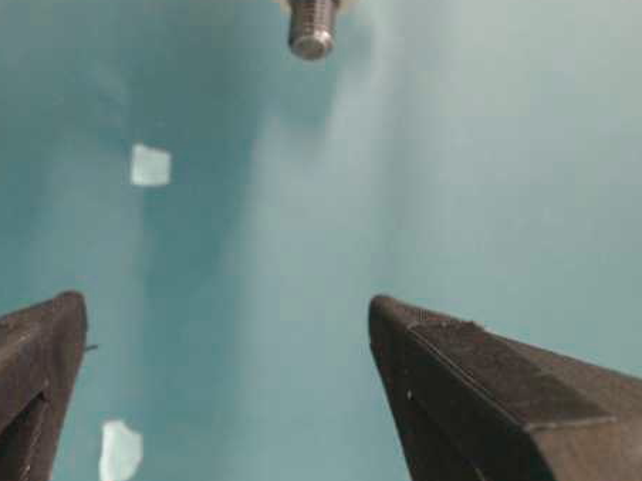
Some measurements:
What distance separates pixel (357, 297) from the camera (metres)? 0.275 metres.
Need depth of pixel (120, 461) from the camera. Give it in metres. 0.243 metres.
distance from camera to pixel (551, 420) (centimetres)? 8.6 centimetres.
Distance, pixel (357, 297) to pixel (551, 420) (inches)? 7.4 inches.
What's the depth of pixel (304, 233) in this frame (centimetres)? 27.6 centimetres.
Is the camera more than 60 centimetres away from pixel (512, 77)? No.
